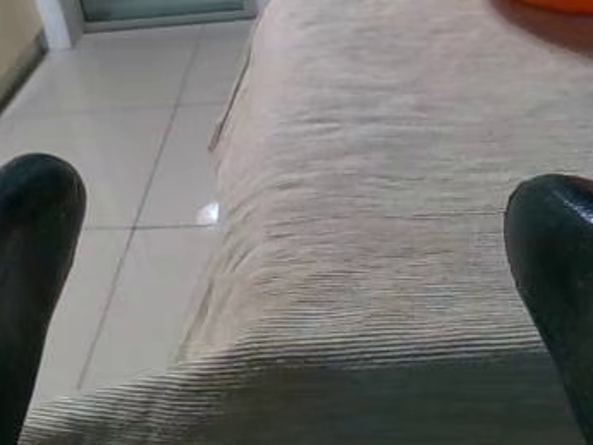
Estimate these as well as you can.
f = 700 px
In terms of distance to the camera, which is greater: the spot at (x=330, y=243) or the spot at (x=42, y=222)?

the spot at (x=330, y=243)

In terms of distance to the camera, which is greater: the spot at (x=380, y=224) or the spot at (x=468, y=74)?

the spot at (x=468, y=74)

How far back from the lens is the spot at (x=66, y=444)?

21.8 cm

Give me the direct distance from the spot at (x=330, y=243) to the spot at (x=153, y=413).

7.4 cm

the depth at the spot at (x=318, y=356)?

19.1 cm

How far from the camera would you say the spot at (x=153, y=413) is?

20.7 cm

